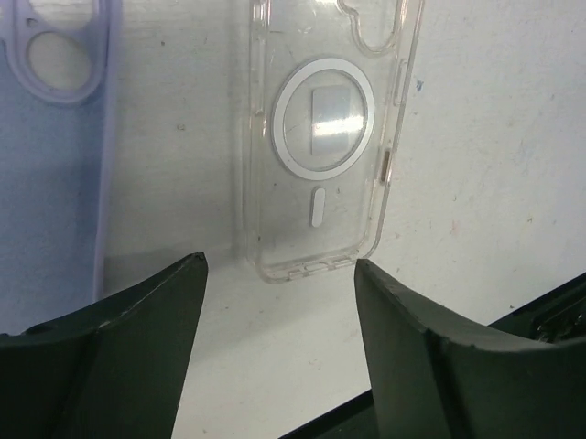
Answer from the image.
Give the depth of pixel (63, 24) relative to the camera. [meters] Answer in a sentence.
The camera is separated from pixel (63, 24) by 0.108 m.
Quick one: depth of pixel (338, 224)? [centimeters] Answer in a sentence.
Pixel (338, 224) is at a depth of 19.5 cm.
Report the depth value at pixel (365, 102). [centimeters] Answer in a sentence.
Pixel (365, 102) lies at roughly 17.3 cm from the camera.
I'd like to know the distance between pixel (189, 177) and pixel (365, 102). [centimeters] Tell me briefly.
Straight-line distance, pixel (189, 177) to pixel (365, 102): 9.1 cm.
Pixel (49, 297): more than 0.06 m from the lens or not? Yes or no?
yes
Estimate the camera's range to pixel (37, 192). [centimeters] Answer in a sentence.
The estimated depth of pixel (37, 192) from the camera is 12.2 cm.
